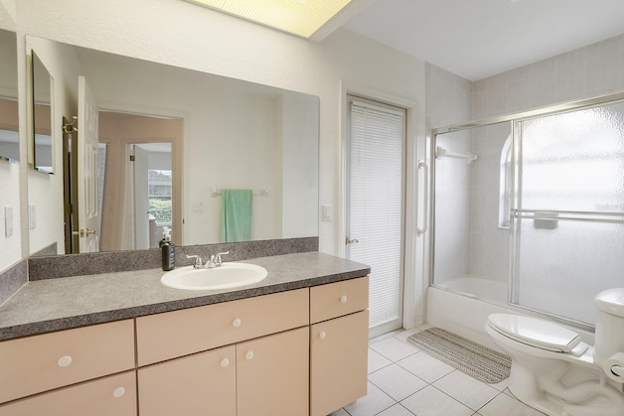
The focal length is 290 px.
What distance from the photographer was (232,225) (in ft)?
5.58

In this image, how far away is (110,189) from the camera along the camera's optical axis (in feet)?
4.66

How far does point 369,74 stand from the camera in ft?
7.33

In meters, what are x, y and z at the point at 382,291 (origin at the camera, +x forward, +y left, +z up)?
(2.53, -0.62, -0.74)

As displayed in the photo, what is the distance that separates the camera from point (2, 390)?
2.65 feet

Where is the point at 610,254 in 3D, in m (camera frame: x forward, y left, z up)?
(2.03, -2.13, -0.33)

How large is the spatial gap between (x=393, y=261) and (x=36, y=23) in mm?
2689

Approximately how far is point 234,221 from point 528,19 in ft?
8.08

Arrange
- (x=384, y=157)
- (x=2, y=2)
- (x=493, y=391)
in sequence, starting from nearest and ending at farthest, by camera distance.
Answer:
(x=2, y=2), (x=493, y=391), (x=384, y=157)

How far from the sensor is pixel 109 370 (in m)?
0.95

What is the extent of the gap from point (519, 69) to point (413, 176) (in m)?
1.53

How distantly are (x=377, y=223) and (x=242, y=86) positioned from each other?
151 cm

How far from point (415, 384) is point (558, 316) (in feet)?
3.77

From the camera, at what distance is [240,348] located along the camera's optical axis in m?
1.18

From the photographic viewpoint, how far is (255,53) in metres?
1.73

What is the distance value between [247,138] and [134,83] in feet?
2.03

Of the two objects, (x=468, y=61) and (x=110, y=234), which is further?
(x=468, y=61)

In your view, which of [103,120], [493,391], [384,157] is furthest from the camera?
[384,157]

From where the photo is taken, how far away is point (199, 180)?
1611 millimetres

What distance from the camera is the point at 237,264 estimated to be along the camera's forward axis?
5.13 feet

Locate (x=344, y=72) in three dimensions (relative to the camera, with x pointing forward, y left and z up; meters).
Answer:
(2.10, -0.24, 0.99)

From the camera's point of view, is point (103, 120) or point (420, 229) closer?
point (103, 120)
